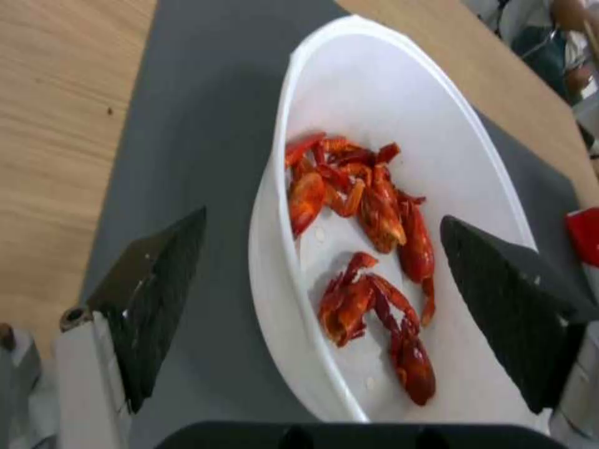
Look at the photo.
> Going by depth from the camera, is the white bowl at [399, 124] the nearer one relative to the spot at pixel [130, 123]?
no
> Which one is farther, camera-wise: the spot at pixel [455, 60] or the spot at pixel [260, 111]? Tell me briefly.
the spot at pixel [455, 60]
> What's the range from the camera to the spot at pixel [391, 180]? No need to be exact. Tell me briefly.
Looks like 293 mm.
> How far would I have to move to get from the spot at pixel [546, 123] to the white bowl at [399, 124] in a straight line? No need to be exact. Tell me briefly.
That's roughly 743 mm.
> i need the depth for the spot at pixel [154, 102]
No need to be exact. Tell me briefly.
About 235 mm from the camera.
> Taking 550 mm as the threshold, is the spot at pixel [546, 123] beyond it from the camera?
yes
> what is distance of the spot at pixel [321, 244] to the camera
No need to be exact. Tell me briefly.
256 mm, roughly.
